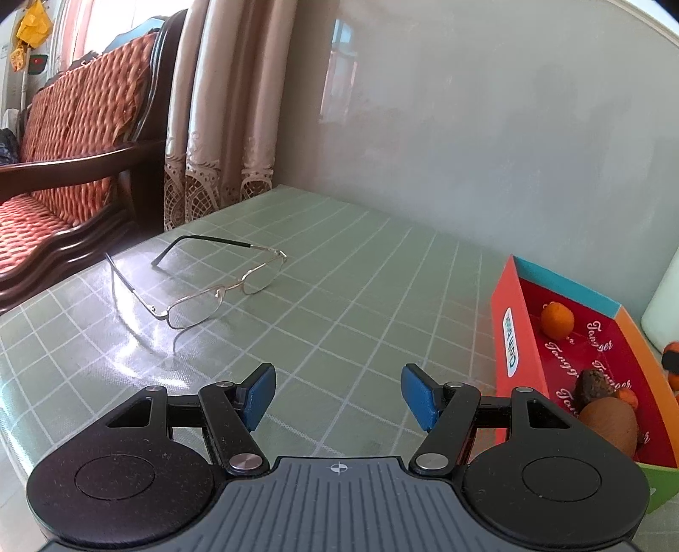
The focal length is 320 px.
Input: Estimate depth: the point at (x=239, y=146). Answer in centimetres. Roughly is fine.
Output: It's roughly 52 centimetres from the lens.
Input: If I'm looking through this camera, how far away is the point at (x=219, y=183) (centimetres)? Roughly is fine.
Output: Its depth is about 52 centimetres.
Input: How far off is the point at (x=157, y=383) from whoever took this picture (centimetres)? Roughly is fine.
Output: It's roughly 16 centimetres from the lens.
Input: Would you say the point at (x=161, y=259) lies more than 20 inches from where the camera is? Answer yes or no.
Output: No
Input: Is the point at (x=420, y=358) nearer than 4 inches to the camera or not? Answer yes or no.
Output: No
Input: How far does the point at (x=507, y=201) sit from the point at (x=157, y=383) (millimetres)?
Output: Straight line: 512 millimetres.
